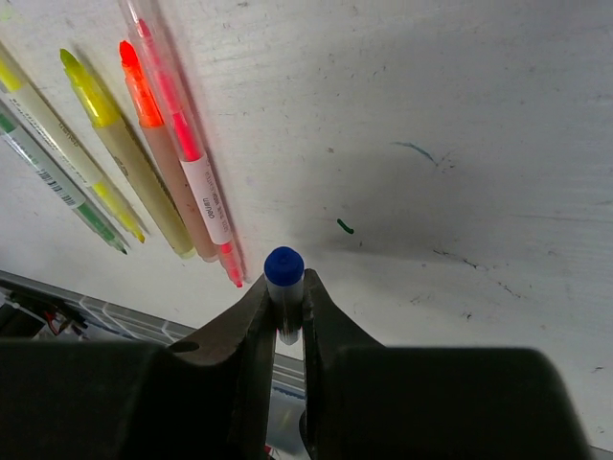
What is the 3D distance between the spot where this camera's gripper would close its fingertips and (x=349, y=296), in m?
0.041

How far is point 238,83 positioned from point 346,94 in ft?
0.110

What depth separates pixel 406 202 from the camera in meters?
0.119

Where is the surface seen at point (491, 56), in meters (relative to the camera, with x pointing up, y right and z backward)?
(0.038, 0.039, -0.078)

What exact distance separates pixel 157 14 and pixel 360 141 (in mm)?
67

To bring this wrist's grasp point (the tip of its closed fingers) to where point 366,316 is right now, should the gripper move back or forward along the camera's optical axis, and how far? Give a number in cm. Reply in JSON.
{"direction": "forward", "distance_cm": 3.8}

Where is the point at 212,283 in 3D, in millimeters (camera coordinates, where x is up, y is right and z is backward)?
(-30, -59, -234)

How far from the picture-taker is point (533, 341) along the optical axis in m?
0.148

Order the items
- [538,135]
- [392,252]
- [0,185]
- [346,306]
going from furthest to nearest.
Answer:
[0,185] > [346,306] > [392,252] > [538,135]

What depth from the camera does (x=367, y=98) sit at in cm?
9.7

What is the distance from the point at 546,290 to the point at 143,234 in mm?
201

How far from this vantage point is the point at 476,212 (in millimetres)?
111

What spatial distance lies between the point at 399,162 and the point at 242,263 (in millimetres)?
112

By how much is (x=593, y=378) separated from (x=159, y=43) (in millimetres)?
200

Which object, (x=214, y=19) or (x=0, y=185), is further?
(x=0, y=185)

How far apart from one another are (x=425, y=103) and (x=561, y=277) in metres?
0.073

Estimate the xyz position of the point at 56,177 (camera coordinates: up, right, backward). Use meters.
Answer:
(0.030, -0.131, -0.194)

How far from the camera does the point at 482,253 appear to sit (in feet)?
0.403

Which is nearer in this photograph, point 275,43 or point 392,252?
point 275,43

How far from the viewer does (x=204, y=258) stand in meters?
0.187

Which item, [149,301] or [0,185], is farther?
[149,301]

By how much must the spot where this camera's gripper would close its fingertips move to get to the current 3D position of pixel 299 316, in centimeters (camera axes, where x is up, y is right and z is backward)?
(-1.0, 0.4, 2.6)

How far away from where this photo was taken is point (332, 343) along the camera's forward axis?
0.078 metres

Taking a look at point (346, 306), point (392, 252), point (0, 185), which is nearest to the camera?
point (392, 252)

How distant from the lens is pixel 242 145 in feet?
0.423

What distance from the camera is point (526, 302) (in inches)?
5.19

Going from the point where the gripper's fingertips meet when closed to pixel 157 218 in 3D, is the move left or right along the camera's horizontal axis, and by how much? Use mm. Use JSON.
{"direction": "left", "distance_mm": 63}
